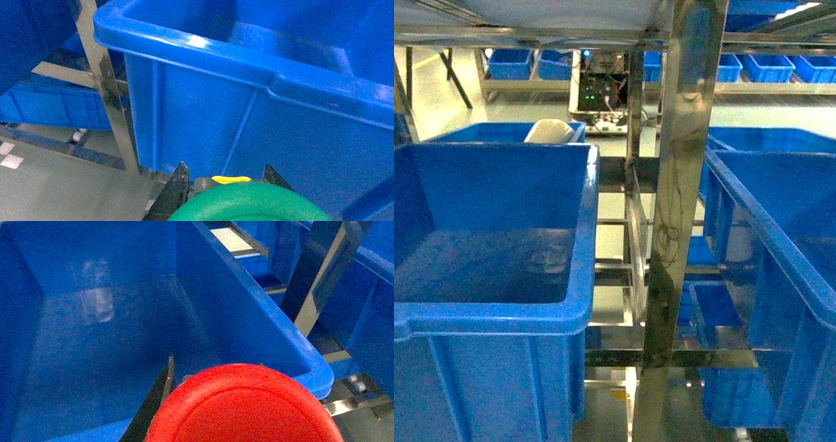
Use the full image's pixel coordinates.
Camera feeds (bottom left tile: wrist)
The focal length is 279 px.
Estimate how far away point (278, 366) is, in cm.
27.2
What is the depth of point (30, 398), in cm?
40.6
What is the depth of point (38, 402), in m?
0.402
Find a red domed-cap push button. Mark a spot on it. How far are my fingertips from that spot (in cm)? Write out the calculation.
Where the fingertips would meet: pixel (213, 377), depth ≈ 10.0 cm
Red domed-cap push button: pixel (245, 421), depth ≈ 5.8 cm
Ahead = object depth − fingertip depth = 5.8 − 10.0 = -4.2 cm
Right of the fingertips ≈ 0.3 cm
Down from the fingertips ≈ 0.0 cm
Straight-line distance = √(ahead² + right² + down²) = √((-4.2)² + 0.3² + 0.0²) = 4.2 cm
